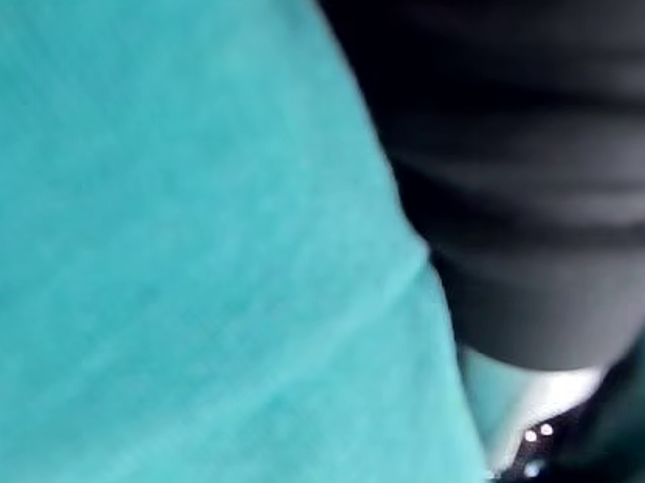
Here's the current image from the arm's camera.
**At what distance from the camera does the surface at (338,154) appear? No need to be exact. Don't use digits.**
two inches

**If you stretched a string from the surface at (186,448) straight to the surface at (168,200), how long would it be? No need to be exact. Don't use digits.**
one inch

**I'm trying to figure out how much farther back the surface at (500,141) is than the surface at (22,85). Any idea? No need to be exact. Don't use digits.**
one inch

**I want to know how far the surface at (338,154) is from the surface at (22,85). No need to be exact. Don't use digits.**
one inch

